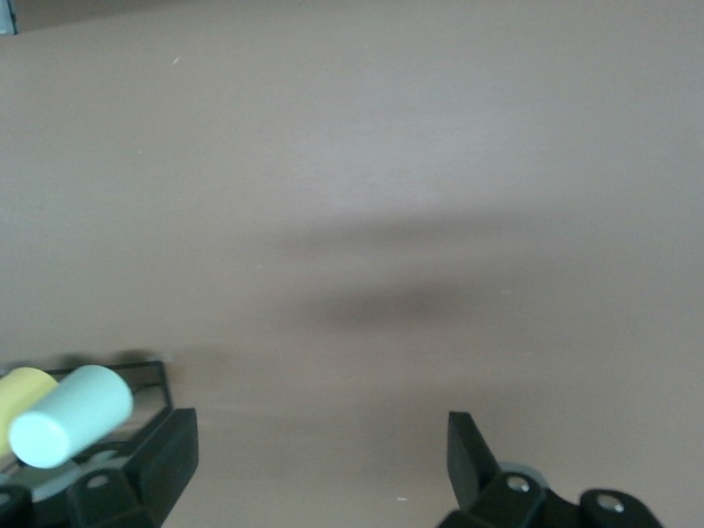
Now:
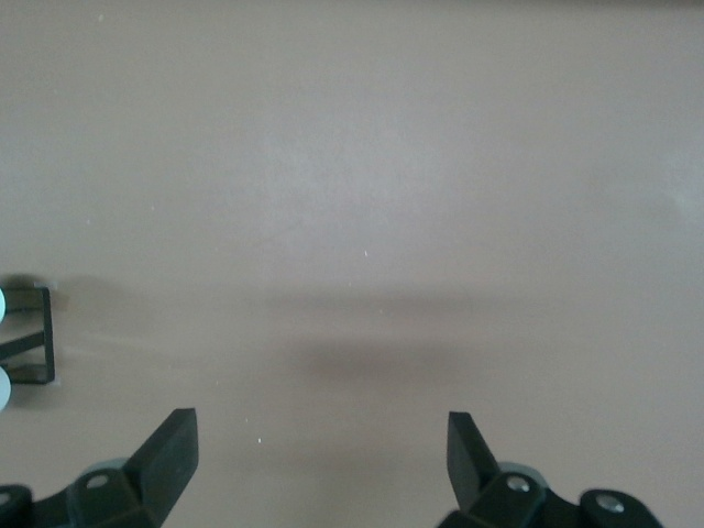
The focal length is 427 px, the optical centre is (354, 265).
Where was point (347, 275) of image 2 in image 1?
[486, 314]
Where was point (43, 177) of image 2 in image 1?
[138, 246]
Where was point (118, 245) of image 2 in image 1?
[227, 309]
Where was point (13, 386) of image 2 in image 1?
hidden
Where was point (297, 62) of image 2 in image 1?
[404, 73]
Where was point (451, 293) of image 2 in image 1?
[612, 320]
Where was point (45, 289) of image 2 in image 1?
[159, 363]
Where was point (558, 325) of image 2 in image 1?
out of view
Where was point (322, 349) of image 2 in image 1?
[465, 396]
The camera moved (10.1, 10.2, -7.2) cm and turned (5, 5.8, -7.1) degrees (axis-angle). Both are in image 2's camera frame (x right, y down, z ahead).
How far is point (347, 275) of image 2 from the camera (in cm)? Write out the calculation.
Same point in image 1: (486, 314)
Lens distortion: small
Corrected for the turn = (486, 314) rotated by (-5, -5.8, 7.1) degrees = (432, 364)
Parallax in y = 364 - 275 = 89 px
Pixels from centre = 364 - 265 = 99 px
Depth = (focal length * move down - pixels from centre * move ahead) / parallax = (427 * 10.2 - 99 * (-7.2)) / 89 = (4355.4 - (-712.8)) / 89 = 5068.2 / 89 = 56.9 cm
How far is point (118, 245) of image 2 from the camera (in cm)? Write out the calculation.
Same point in image 1: (227, 309)
Lens distortion: small
Corrected for the turn = (227, 309) rotated by (-5, -5.8, 7.1) degrees = (169, 330)
Parallax in y = 330 - 245 = 85 px
Pixels from centre = 330 - 265 = 65 px
Depth = (focal length * move down - pixels from centre * move ahead) / parallax = (427 * 10.2 - 65 * (-7.2)) / 85 = (4355.4 - (-468)) / 85 = 4823.4 / 85 = 56.7 cm
